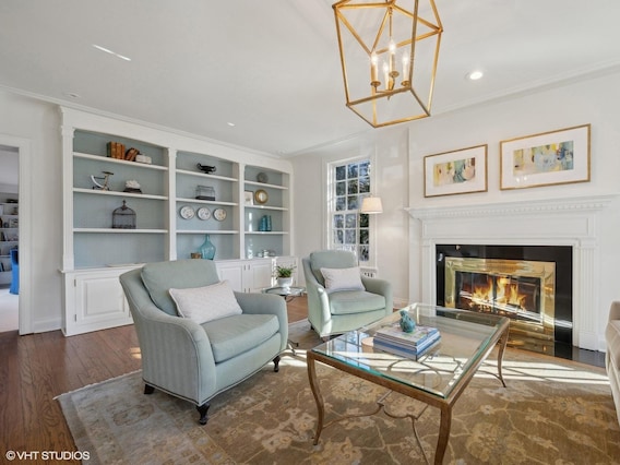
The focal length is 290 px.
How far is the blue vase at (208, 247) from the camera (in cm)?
448.8
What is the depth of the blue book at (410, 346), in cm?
160.6
